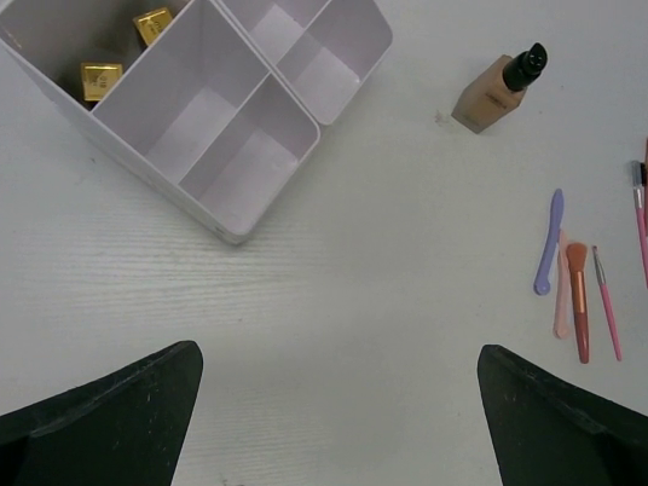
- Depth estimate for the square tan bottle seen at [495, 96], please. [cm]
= 37.4
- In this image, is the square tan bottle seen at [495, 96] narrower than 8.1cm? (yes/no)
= yes
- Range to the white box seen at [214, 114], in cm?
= 36.2
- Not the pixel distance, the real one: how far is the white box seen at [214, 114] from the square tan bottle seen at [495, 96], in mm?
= 221
